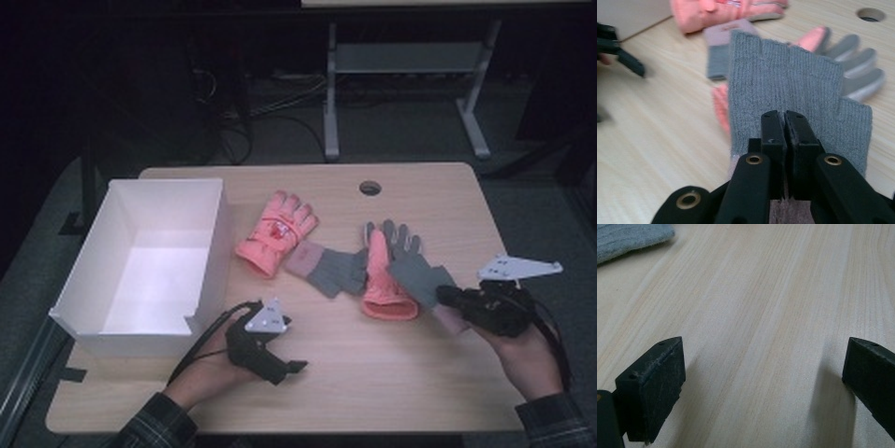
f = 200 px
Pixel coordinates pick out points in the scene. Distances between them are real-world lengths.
I want to know how far the point at (783, 65) is from the point at (747, 61). No need to be exact.
3 centimeters
How far off is the grey knitted fingerless glove at (787, 87) from whoever took this picture?
a) 14 centimeters
b) 8 centimeters
c) 2 centimeters
d) 4 centimeters
a) 14 centimeters
camera distance: the point at (851, 46) less than the point at (783, 65)?
a) Yes
b) No
b) No
The point at (871, 34): less than 10 centimeters from camera?
a) Yes
b) No
b) No
Please report the distance between the lens and the point at (811, 105).
a) 3 centimeters
b) 13 centimeters
c) 1 centimeter
d) 6 centimeters
b) 13 centimeters
